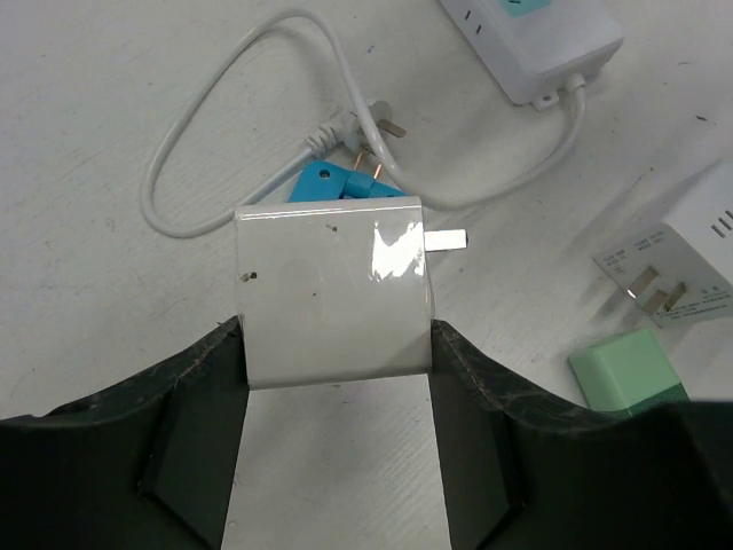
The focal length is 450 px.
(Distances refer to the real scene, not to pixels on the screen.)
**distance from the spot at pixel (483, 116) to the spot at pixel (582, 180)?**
Around 7.5 cm

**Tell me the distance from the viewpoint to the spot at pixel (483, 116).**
Around 29.1 cm

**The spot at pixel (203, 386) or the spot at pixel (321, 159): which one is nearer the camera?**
The spot at pixel (203, 386)

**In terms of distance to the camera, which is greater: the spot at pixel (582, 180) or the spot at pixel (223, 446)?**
The spot at pixel (582, 180)

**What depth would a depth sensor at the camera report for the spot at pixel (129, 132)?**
Around 26.2 cm

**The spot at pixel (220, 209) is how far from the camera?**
Around 25.5 cm

